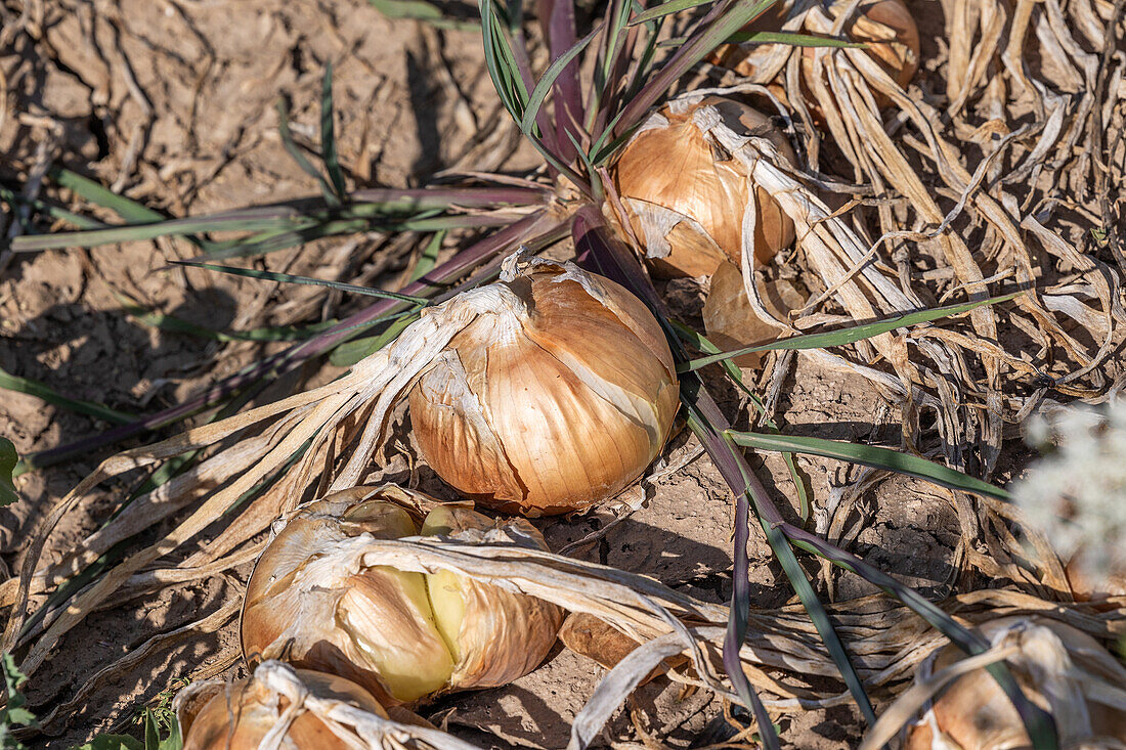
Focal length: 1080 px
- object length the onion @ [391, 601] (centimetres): 7
